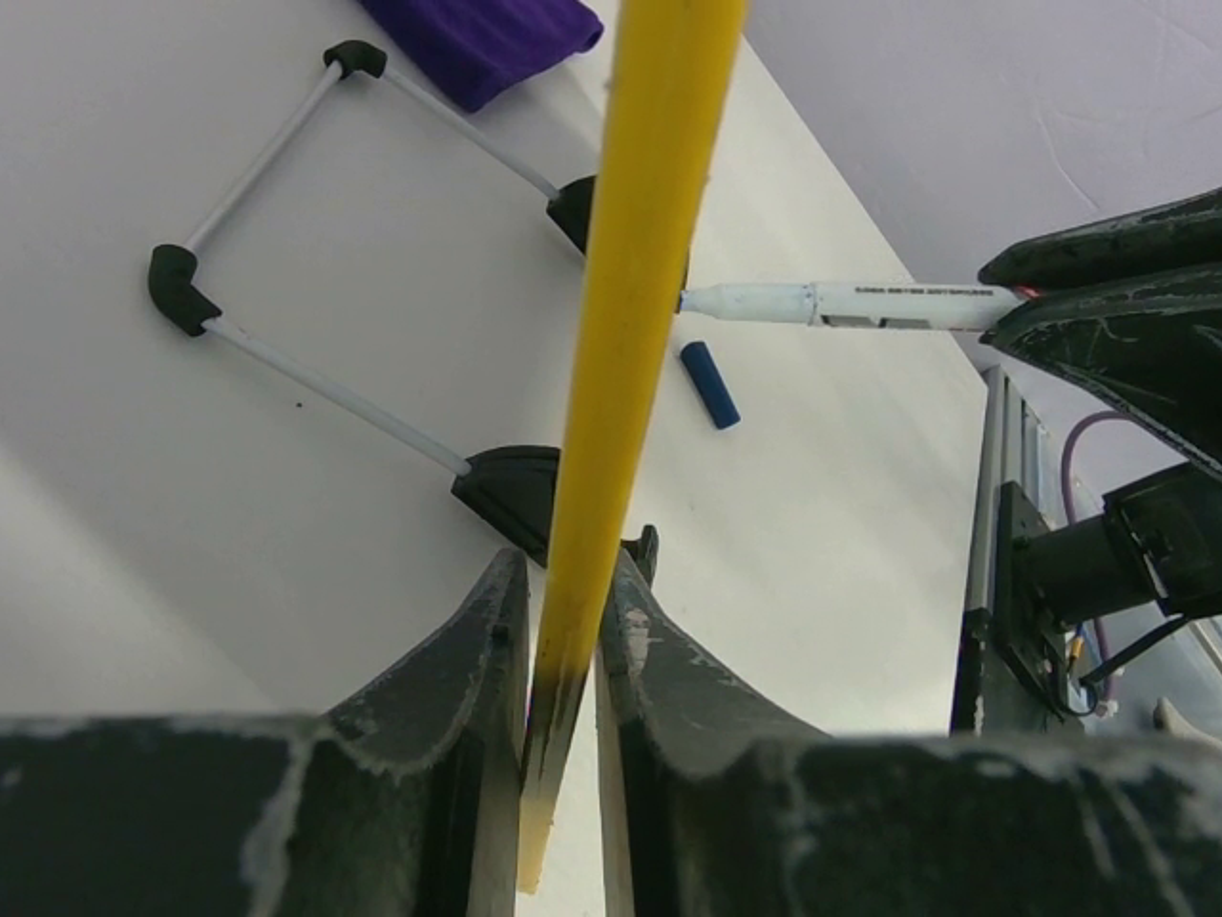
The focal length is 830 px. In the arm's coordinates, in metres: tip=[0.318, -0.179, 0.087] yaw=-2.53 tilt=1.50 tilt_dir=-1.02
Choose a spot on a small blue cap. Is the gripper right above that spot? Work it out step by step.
Small blue cap: pixel (713, 384)
Going straight down, the gripper lands at: (345, 689)
Offset right in the image ≈ 0.156 m
Offset up in the image ≈ 0.175 m
Image right, in the arm's axes = (cos(yaw), sin(yaw)) = (cos(-2.53), sin(-2.53)) = (-0.819, -0.574)
Image up, in the arm's axes = (-sin(yaw), cos(yaw)) = (0.574, -0.819)
Move = offset right × image right + offset up × image up = 0.156 × (-0.819, -0.574) + 0.175 × (0.574, -0.819) = (-0.027, -0.233) m
Goal = tip + move = (0.318, -0.179) + (-0.027, -0.233) = (0.291, -0.412) m
Distance to move = √((-0.027)² + (-0.233)²) = 0.235 m
Lined up (within 0.02 m)? 0.235 ≥ 0.02, so no
